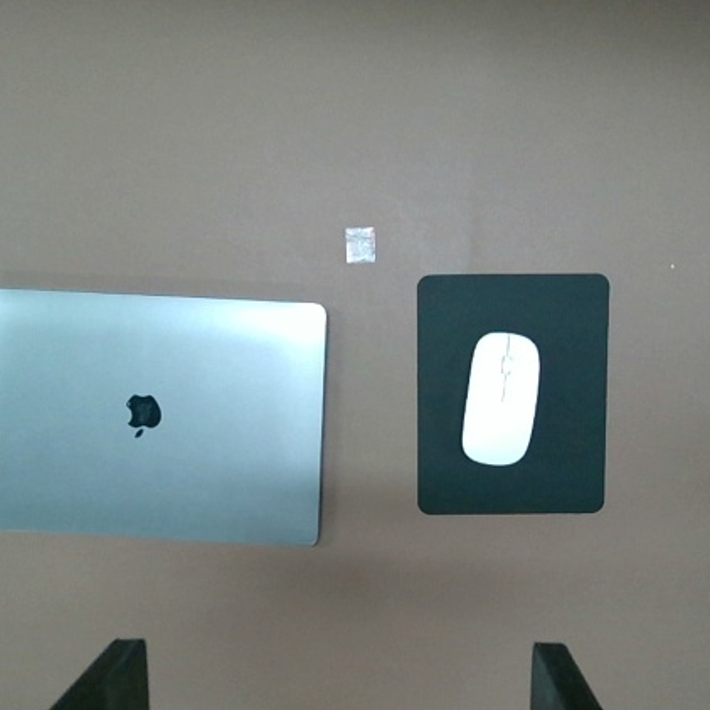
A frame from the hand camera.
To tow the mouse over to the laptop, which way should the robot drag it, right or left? left
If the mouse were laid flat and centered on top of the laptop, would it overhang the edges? no
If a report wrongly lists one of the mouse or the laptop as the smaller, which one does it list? the laptop
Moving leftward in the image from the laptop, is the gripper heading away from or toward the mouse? away from
